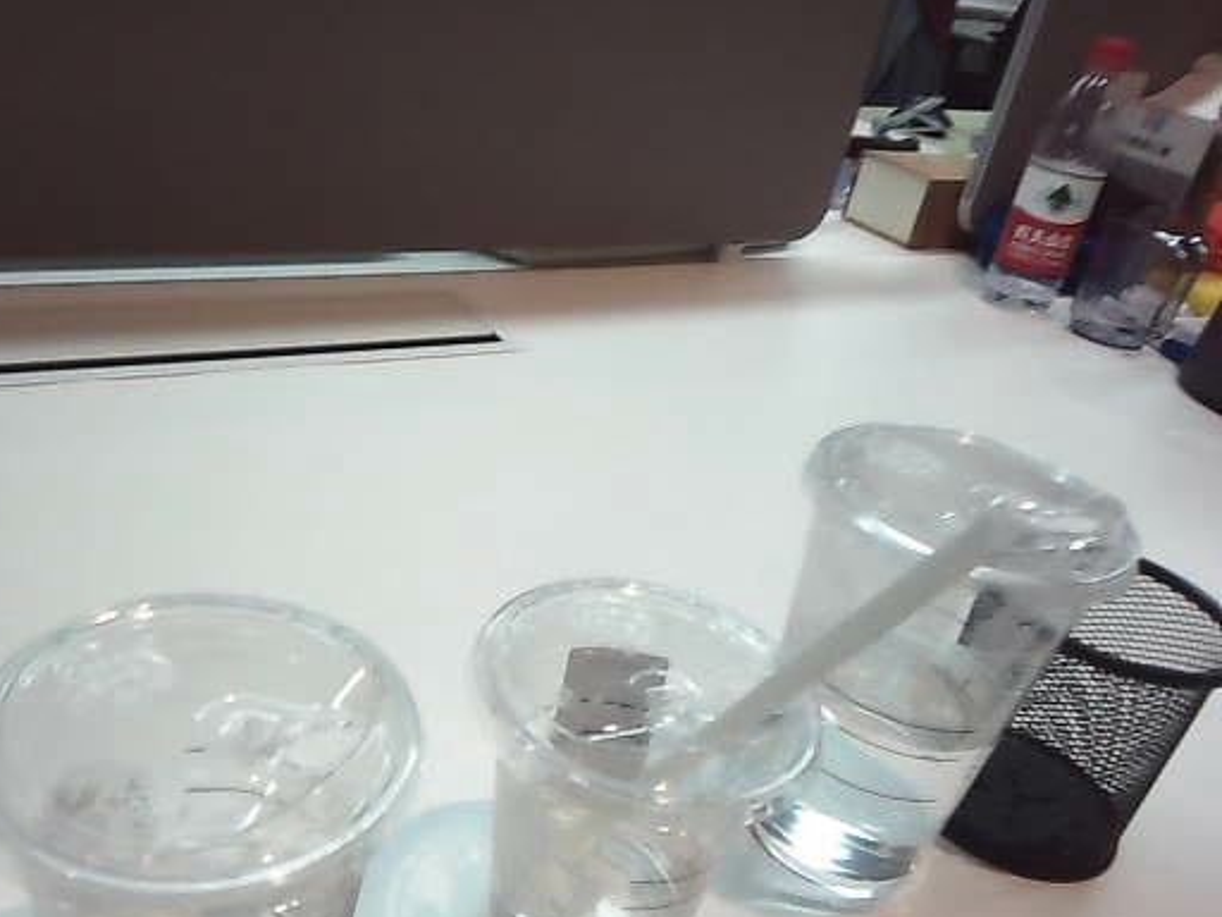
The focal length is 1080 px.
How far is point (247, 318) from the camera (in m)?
0.763
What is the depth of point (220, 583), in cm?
49.1
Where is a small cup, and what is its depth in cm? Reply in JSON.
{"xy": [605, 674], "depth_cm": 30.7}
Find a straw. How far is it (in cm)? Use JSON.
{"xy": [953, 559], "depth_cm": 30.6}
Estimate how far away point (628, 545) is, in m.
0.573
